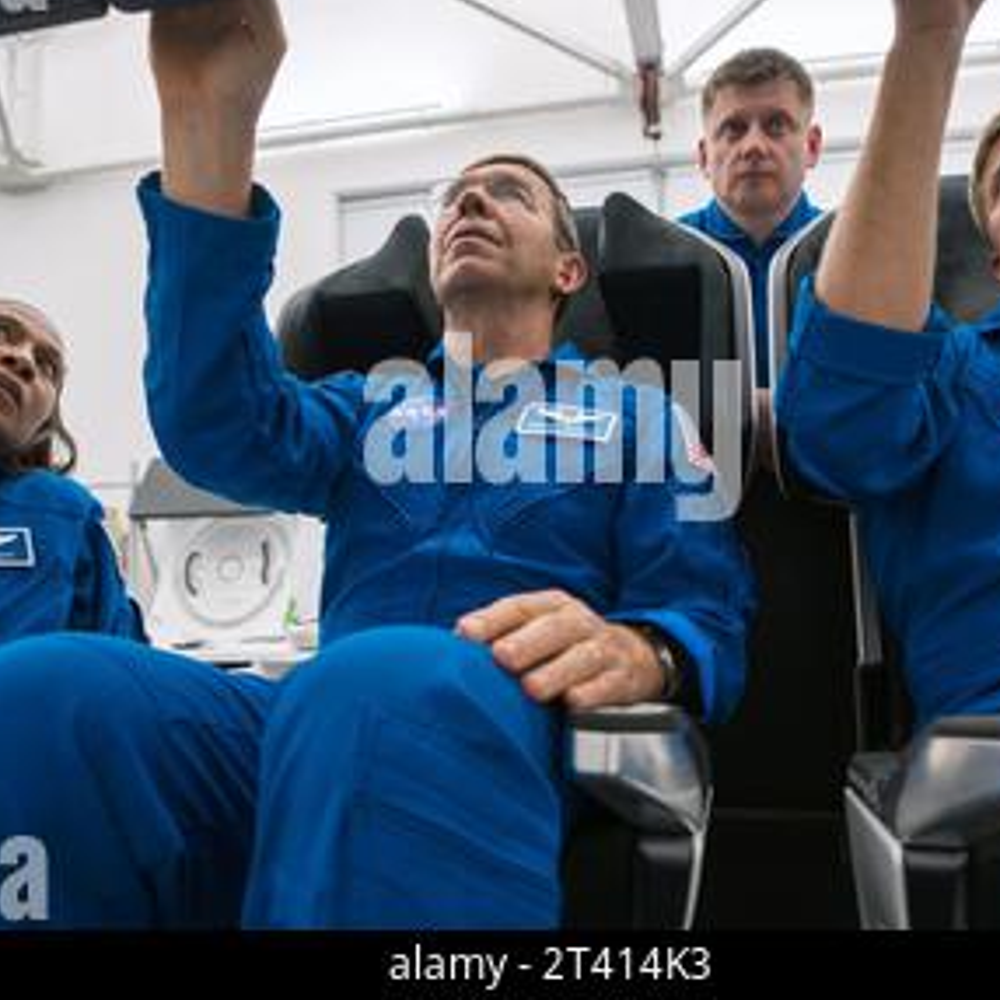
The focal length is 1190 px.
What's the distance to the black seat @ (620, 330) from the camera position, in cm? 142.1 cm
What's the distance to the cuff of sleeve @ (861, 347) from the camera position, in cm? 96.6 cm
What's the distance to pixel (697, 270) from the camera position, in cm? 135.9 cm
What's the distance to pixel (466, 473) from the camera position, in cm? 117.0 cm
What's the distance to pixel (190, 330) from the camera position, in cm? 103.7 cm
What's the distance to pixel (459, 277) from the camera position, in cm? 132.4 cm
